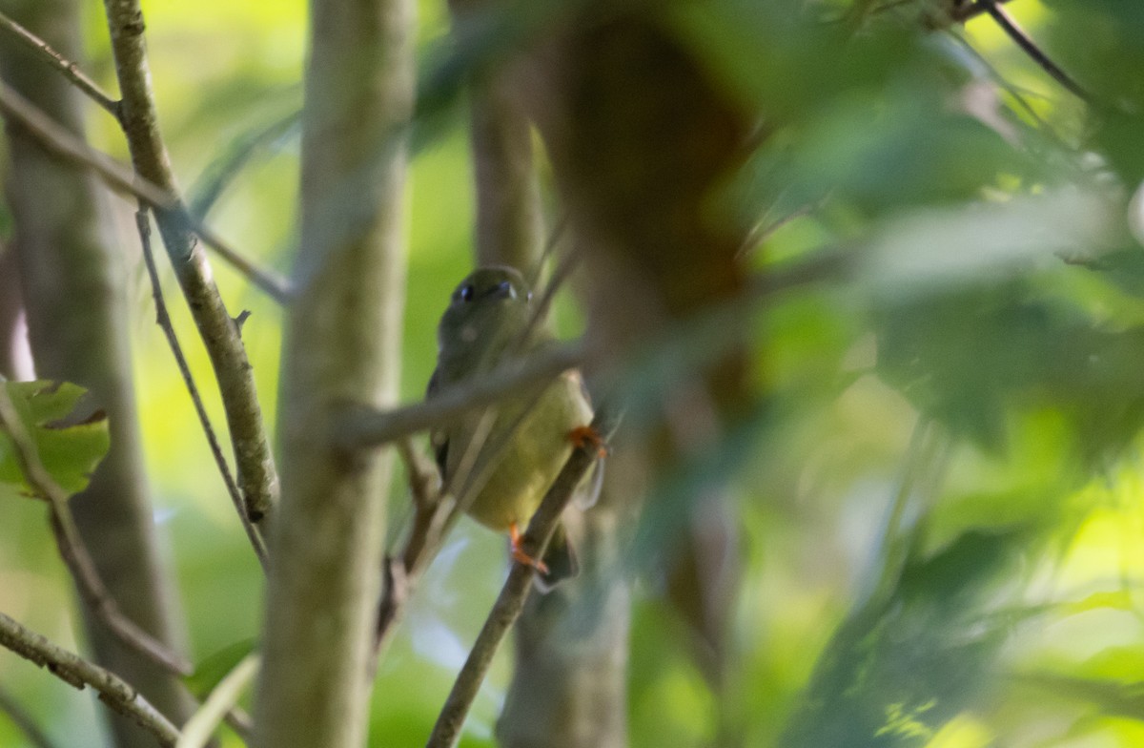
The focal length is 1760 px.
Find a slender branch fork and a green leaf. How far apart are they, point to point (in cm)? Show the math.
Slender branch fork: at (194, 387), depth ≈ 54.4 cm
Green leaf: at (218, 667), depth ≈ 60.2 cm
Offset across the image ≈ 9.6 cm
Depth offset = 60.2 − 54.4 = 5.8 cm
Straight-line distance = √(offset across the image² + depth offset²) = √(9.6² + 5.8²) = 11.2 cm
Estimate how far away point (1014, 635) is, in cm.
35.6
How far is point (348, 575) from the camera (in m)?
0.48
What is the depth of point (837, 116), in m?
0.34
